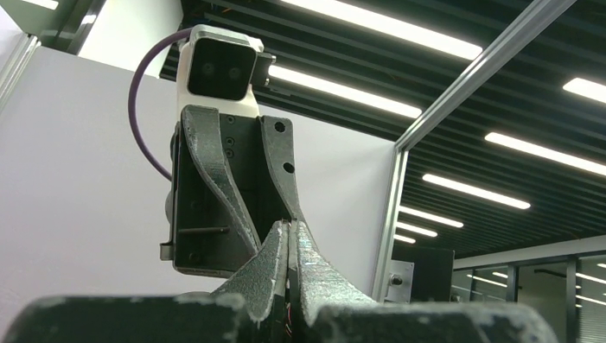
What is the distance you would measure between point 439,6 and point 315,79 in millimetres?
974

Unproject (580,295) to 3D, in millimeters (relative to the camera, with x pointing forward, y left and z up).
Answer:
(4199, -3132, -1409)

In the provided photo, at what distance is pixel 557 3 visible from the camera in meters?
0.570

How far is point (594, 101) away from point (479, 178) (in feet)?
4.266

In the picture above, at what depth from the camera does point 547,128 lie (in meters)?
2.727

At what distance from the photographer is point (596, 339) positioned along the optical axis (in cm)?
388.2

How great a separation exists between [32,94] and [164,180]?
1.338 ft

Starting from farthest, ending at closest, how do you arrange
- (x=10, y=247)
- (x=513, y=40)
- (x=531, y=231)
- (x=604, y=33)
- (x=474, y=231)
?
1. (x=474, y=231)
2. (x=531, y=231)
3. (x=604, y=33)
4. (x=10, y=247)
5. (x=513, y=40)

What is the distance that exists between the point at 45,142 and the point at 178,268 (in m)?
0.896

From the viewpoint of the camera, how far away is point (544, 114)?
8.533 feet

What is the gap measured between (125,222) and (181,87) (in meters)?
0.718

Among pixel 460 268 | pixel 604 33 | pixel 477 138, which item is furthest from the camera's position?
pixel 460 268

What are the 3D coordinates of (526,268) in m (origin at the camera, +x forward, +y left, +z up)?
(4.796, -2.880, -1.250)

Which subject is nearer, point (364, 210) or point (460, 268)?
point (364, 210)

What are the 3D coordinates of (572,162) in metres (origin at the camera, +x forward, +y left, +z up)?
(2.956, -2.116, 0.067)

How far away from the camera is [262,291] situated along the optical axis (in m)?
0.080

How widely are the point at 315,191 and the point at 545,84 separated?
2.039 metres

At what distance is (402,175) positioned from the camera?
0.999 meters

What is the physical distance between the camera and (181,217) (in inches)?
8.36

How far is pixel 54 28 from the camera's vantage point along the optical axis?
1.414m

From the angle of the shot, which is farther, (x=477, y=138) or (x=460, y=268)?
(x=460, y=268)

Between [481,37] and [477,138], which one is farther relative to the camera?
[477,138]

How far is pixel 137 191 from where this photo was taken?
2.933ft
